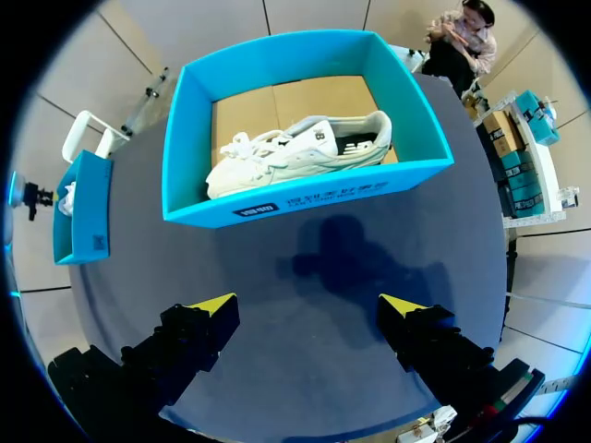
what is distance of the spot at pixel (347,305) to the camera
Roughly is fine. Don't use digits.
Answer: Thirty-one centimetres
Depth comparison between the spot at pixel (269,151) and the spot at pixel (271,369): which is farther?
Answer: The spot at pixel (271,369)
Which of the spot at pixel (397,111) and the spot at pixel (269,186) is at the greater distance from the camera?
Answer: The spot at pixel (397,111)
Let me know the depth of the spot at pixel (174,116). Roughly is fine. Don't use digits.
Answer: Twenty-one centimetres
Quick check: how far is the spot at pixel (232,158) from the spot at pixel (174,116)? Roughly is fine. Don't use digits.
Answer: Twelve centimetres
Between the spot at pixel (397,111) and the spot at pixel (347,305), how far is it? Roughly is fine. Don't use digits.
Answer: Thirty-six centimetres
